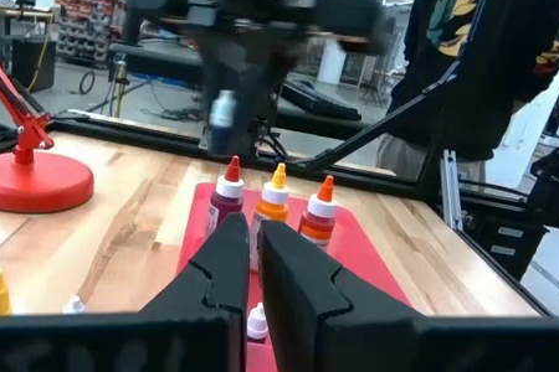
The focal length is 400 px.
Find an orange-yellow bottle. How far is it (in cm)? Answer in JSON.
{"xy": [271, 206], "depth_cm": 42.1}
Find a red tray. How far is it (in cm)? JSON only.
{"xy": [350, 249], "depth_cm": 47.9}
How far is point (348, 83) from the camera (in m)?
4.908
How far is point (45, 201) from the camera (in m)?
0.468
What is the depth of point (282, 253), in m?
0.080
